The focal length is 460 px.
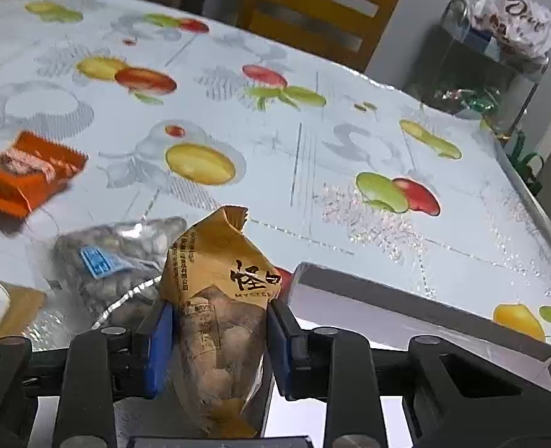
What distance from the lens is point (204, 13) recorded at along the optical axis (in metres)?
1.41

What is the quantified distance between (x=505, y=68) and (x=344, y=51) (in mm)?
526

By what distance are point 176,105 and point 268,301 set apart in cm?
30.3

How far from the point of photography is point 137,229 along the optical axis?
0.802 feet

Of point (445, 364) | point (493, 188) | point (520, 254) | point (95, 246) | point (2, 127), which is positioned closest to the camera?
point (445, 364)

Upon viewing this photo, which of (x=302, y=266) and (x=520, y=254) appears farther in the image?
(x=520, y=254)

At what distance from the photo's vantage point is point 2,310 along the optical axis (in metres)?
0.17

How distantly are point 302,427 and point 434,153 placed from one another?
41.4 centimetres

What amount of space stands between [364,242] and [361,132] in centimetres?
19.3

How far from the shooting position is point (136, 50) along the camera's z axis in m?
0.47

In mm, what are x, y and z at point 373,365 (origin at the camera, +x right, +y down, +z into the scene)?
(19, 27, 86)

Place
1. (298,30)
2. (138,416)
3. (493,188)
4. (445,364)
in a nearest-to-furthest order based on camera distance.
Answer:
1. (445,364)
2. (138,416)
3. (493,188)
4. (298,30)

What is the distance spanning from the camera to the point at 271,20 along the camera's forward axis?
4.124 ft

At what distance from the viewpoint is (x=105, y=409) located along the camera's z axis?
6.5 centimetres

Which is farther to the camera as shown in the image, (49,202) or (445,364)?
(49,202)

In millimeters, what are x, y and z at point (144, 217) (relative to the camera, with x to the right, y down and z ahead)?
(-81, -4, 278)

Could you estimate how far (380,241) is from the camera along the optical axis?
0.35m

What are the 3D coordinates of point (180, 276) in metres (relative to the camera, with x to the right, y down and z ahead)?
(-0.030, 0.017, 0.144)

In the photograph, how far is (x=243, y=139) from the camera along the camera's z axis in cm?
39.6

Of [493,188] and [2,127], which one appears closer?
[2,127]

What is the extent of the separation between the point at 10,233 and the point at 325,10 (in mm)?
1207

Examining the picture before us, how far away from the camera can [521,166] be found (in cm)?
145.9

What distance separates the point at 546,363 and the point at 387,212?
18.3 cm
